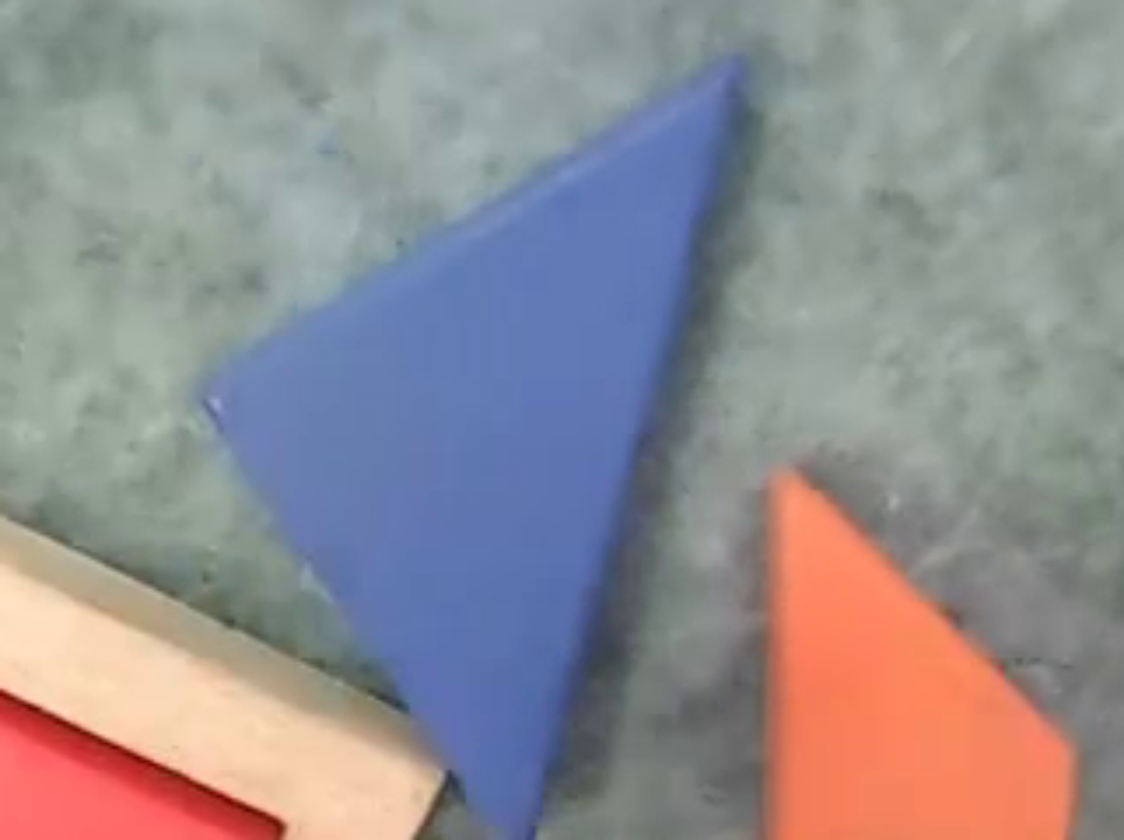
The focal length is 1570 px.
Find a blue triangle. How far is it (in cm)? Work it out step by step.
Pixel: (442, 428)
Edge pixels: (256, 347), (636, 457)
Span in pixels = √((636 - 256)² + (457 - 347)²) = 396 px
Real span ≈ 3.0 cm
Depth = focal length × real span / span in pixels = 1570 × 3.0 / 396 = 11.9 cm
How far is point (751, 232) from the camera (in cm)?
12.6
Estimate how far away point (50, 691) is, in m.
0.13
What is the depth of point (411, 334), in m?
0.12
